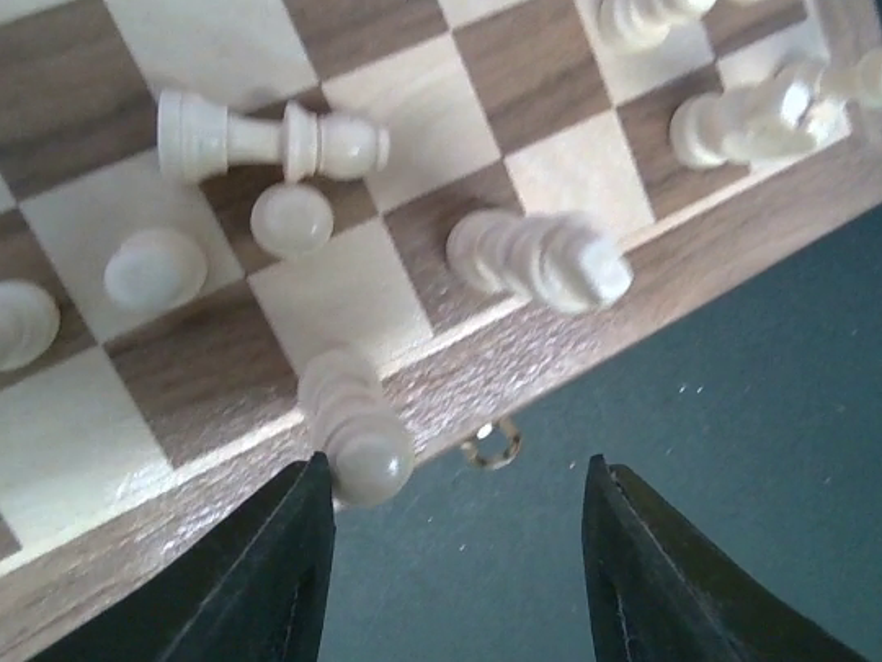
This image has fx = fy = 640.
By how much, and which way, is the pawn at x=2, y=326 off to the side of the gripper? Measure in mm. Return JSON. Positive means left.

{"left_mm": 74}

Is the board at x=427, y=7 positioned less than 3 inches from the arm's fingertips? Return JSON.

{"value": false}

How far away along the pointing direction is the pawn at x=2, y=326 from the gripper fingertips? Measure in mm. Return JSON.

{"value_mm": 16}

